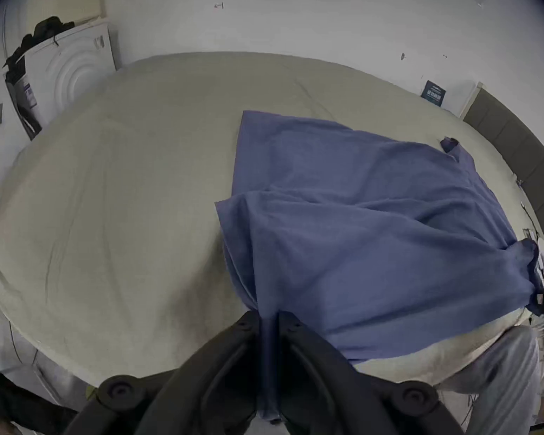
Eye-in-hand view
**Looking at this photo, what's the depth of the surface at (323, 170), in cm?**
Around 21.3 cm.

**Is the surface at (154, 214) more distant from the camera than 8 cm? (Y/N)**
Y.

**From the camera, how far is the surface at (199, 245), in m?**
Around 0.173 m.

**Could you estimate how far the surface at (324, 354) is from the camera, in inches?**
Around 2.5 in.

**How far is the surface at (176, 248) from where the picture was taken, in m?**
Around 0.169 m.

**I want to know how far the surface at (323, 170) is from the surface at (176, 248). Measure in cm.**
Around 17.2 cm.

